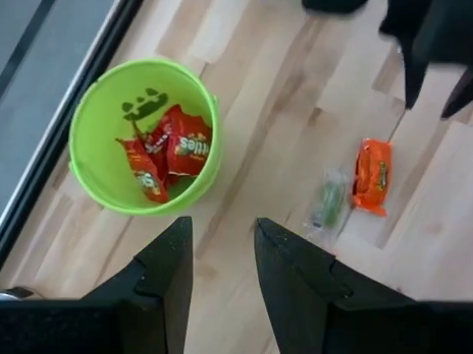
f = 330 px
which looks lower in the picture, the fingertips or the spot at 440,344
In the picture, the spot at 440,344 appears lower than the fingertips.
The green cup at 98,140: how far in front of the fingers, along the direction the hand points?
Still 0.245 m.
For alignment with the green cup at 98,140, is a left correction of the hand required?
yes
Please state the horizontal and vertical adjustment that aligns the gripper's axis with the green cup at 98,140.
Shift 0.113 m left and 0.031 m down.
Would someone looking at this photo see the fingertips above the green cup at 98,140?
No.
